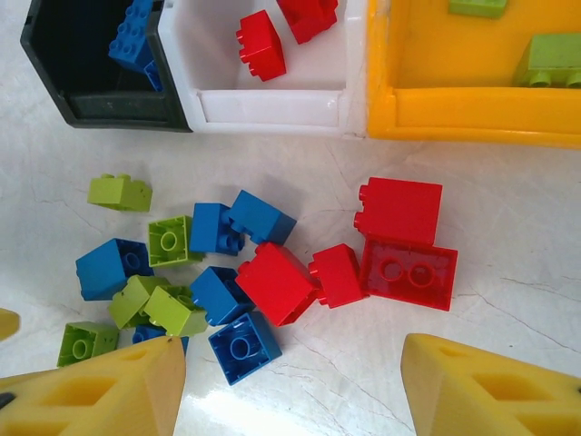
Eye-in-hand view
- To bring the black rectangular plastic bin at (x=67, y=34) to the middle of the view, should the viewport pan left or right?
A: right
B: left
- B
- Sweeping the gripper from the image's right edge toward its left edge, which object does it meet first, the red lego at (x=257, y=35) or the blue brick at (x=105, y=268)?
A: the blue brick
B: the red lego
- B
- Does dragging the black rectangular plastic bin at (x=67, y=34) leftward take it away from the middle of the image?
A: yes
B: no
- A
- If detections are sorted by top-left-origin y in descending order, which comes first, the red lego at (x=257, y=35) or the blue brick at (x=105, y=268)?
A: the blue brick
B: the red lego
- A
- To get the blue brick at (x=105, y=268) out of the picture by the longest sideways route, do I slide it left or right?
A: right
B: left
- A
